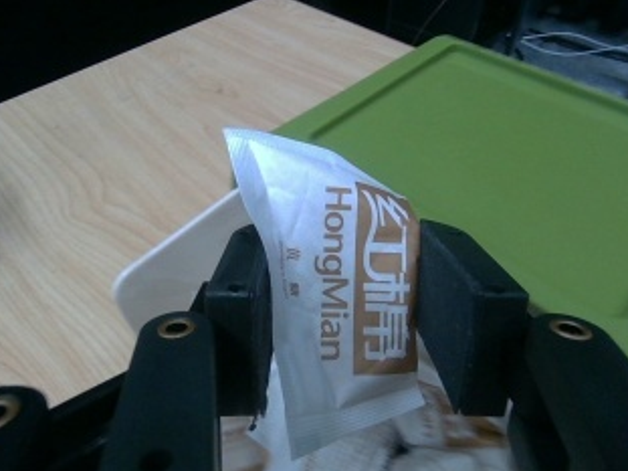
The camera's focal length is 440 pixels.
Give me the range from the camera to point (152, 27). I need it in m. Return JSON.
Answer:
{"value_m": 0.640}
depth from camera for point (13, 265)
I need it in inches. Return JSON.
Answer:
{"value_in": 11.3}
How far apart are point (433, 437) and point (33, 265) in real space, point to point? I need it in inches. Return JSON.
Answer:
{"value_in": 10.6}
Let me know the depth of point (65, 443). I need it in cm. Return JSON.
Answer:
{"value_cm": 6.0}
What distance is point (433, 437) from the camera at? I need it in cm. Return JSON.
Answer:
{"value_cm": 15.4}
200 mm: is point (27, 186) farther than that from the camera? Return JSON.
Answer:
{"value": true}
